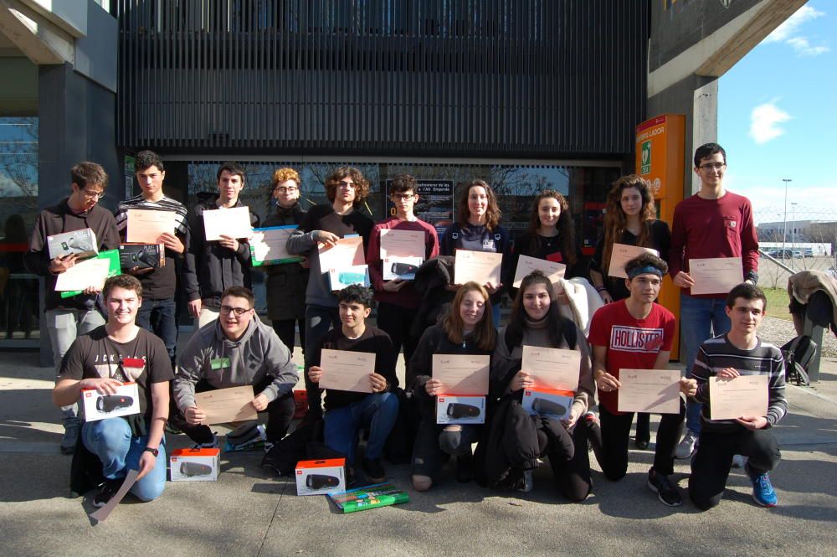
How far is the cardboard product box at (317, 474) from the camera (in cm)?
365.8
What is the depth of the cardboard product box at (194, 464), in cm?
384.4
